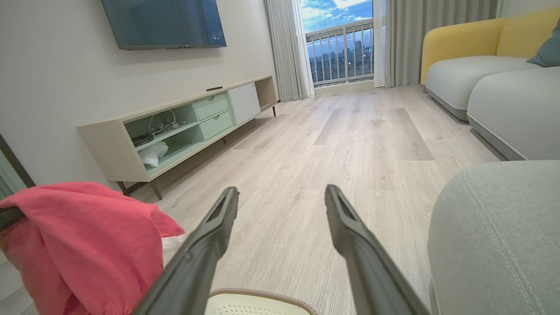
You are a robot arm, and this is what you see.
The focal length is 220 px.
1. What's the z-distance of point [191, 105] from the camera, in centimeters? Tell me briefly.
I'd estimate 154 centimeters.
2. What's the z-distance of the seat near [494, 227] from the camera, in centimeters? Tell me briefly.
I'd estimate 29 centimeters.
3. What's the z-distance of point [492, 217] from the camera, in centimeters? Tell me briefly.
I'd estimate 31 centimeters.
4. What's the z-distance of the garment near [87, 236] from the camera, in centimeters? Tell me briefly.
I'd estimate 18 centimeters.
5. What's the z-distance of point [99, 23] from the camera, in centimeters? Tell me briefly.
I'd estimate 130 centimeters.
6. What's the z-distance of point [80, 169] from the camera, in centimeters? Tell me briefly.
I'd estimate 122 centimeters.
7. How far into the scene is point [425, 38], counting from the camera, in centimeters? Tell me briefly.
Looks like 245 centimeters.
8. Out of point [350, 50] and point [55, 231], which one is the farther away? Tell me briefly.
Point [350, 50] is the more distant one.
